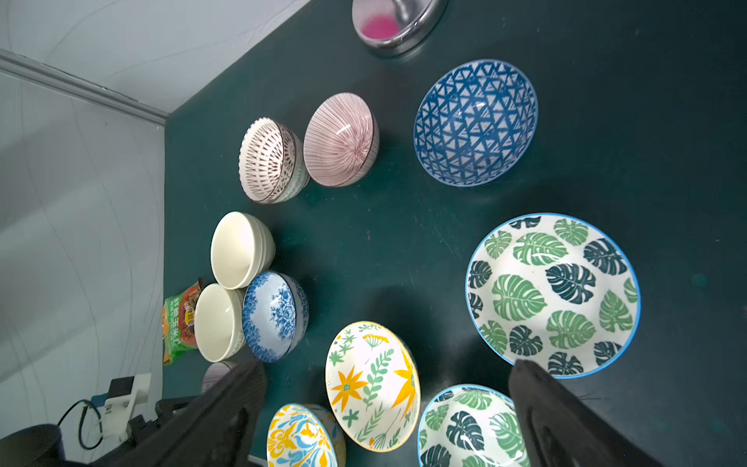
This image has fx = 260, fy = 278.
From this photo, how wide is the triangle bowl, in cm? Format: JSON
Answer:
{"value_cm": 11.7}
